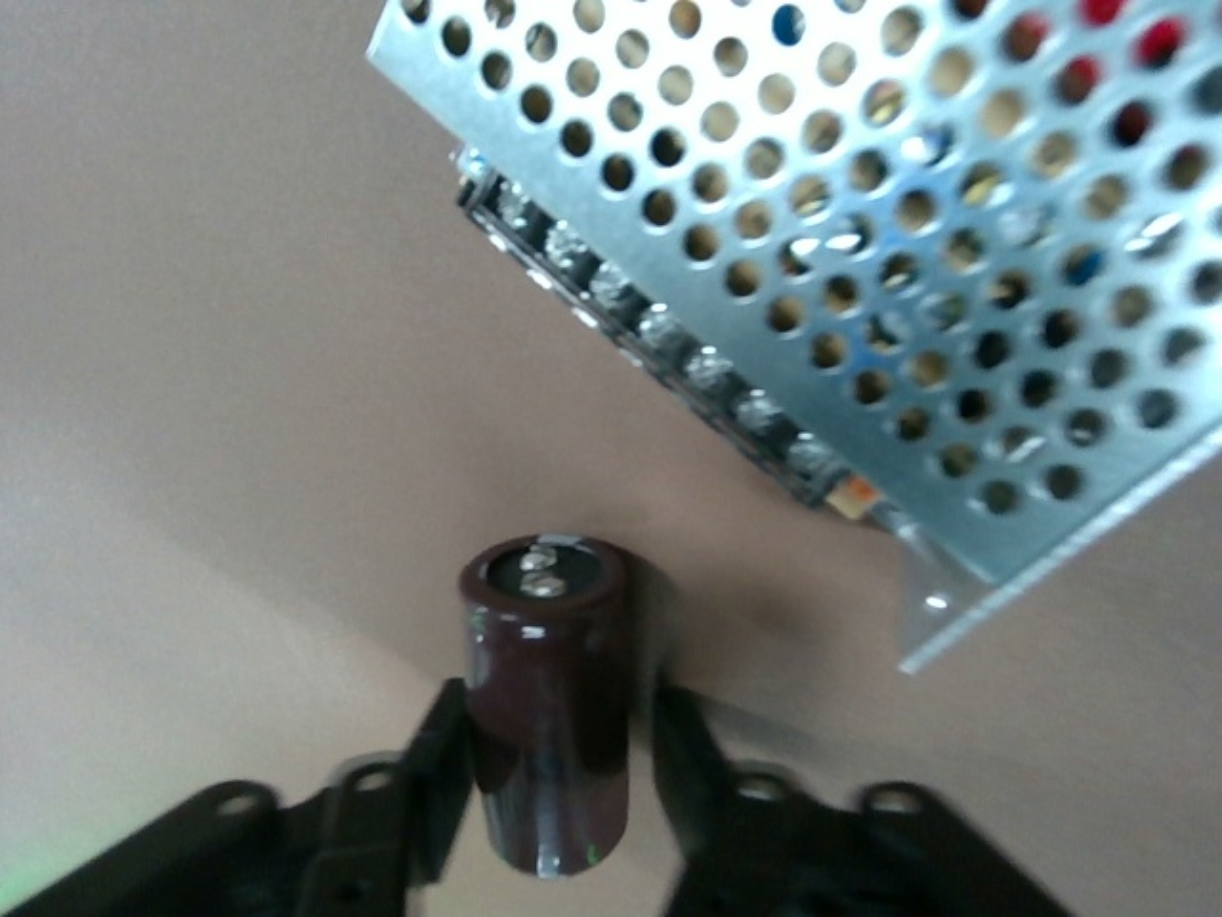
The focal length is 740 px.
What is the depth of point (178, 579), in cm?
19.6
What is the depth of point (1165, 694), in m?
0.118
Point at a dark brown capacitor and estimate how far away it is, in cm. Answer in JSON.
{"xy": [547, 705], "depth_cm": 12.8}
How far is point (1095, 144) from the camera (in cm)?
6.8
